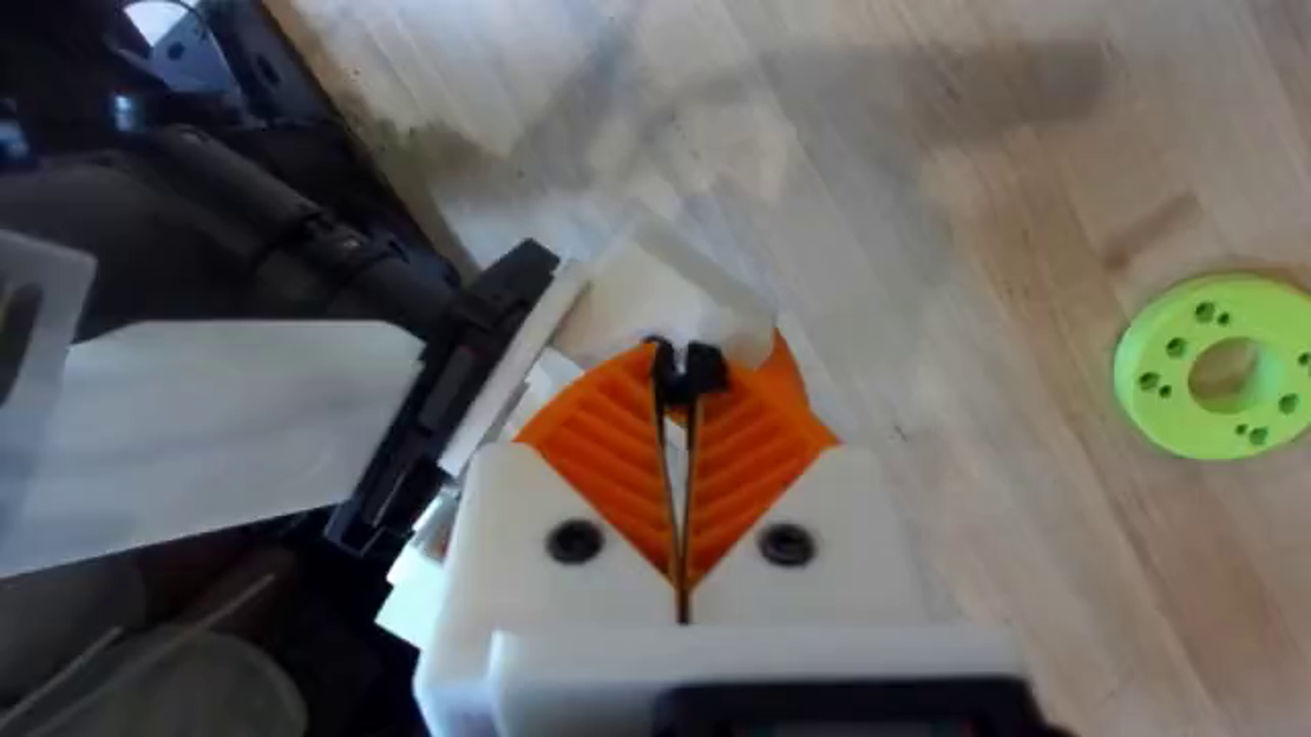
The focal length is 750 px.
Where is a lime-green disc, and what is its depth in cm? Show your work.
Pixel: (1213, 351)
Opposite edges: (1212, 277), (1212, 457)
Size in pixels = 457 - 277 = 180 px
Real size ≈ 8.7 cm
Distance = focal length * real size / size in pixels = 750 * 8.7 / 180 = 36.2 cm
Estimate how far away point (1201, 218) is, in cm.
34.0
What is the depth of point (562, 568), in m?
0.131
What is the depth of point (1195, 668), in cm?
41.4
